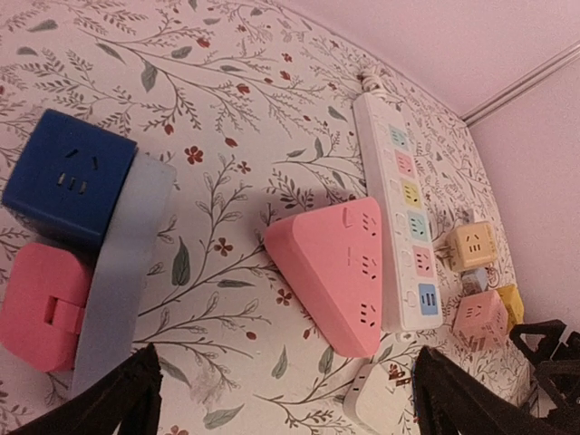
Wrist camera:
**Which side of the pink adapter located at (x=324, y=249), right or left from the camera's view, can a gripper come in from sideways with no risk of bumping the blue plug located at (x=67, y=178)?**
Right

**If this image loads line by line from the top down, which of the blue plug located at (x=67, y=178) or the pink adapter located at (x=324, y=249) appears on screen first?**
The blue plug

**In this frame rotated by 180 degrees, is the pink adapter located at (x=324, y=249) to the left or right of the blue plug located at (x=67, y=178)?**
Left

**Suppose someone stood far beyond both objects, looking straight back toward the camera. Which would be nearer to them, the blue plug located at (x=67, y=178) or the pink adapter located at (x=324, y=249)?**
The pink adapter

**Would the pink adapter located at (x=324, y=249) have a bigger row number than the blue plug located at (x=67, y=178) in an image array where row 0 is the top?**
Yes

